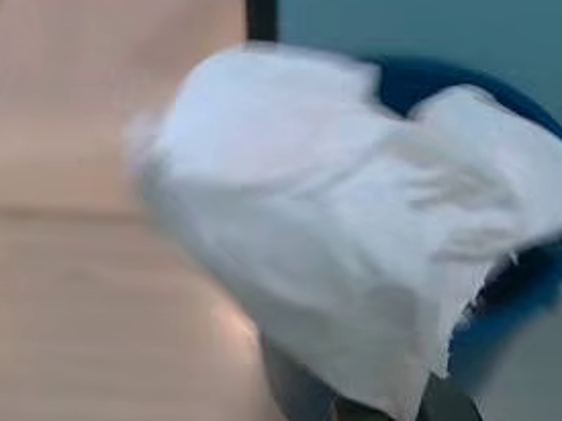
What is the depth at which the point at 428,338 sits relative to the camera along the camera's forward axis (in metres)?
0.090

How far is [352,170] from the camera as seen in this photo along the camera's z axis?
0.308 feet

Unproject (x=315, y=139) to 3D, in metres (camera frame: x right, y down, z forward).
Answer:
(0.004, -0.008, 0.096)

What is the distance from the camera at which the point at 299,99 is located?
0.103 metres

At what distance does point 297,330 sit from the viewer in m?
0.094

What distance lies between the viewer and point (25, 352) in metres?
0.893

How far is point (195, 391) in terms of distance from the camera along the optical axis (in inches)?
33.37

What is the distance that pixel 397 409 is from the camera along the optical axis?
8.9 centimetres

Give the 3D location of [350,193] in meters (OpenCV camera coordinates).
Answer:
(0.008, -0.002, 0.093)

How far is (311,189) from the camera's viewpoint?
0.092 metres

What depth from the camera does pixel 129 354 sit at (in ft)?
2.885

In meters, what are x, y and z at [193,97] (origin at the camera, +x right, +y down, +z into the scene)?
(-0.011, -0.014, 0.106)
